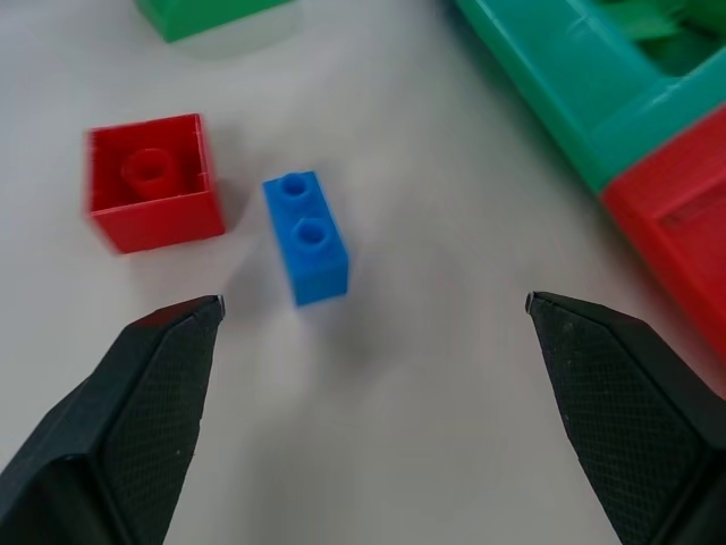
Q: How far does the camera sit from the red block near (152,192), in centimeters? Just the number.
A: 12.4
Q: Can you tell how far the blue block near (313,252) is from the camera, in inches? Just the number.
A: 4.4
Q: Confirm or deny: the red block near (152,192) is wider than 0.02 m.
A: yes
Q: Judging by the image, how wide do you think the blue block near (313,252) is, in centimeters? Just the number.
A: 1.5
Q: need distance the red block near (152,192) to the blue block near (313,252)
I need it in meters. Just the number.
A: 0.050
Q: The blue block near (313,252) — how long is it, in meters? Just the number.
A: 0.036
